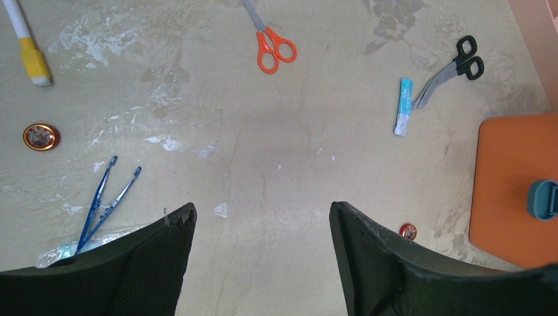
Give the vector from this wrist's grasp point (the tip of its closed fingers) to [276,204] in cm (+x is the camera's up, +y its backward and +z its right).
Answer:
(-2.8, -19.5, -0.1)

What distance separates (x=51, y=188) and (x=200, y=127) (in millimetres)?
153

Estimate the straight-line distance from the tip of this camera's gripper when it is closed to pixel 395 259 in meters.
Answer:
0.080

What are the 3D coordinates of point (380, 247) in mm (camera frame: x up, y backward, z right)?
(-27, -89, 31)

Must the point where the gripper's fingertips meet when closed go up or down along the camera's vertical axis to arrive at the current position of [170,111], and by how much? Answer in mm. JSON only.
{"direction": "up", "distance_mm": 77}

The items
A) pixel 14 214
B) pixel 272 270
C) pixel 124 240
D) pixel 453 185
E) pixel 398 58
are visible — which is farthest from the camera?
pixel 453 185

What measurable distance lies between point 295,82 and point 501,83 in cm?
34.4

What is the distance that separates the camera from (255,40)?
1.039ft

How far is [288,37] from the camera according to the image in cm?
32.8

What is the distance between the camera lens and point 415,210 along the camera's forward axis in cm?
41.0

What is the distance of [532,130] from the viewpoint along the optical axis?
1.190 feet

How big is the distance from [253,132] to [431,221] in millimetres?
301

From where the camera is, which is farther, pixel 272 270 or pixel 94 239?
pixel 272 270

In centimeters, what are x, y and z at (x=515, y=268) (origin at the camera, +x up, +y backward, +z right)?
(-18.6, -48.4, 40.2)

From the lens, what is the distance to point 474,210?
17.21 inches

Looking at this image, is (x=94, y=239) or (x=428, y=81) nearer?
(x=94, y=239)

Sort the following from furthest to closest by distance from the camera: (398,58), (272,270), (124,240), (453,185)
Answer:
(453,185) → (398,58) → (272,270) → (124,240)

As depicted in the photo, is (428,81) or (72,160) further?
(428,81)

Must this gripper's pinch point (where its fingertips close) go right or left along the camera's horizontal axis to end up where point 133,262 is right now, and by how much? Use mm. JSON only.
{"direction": "left", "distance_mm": 37}

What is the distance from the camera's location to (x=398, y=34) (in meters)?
0.372

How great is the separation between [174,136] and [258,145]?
9.3cm

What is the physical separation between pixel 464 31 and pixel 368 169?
0.819 feet

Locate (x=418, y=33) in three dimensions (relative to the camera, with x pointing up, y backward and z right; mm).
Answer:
(174, -382, 184)

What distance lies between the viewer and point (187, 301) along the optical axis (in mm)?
322

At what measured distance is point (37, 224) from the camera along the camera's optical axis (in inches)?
10.65

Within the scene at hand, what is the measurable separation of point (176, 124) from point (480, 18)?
453mm

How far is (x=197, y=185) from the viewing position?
31.3cm
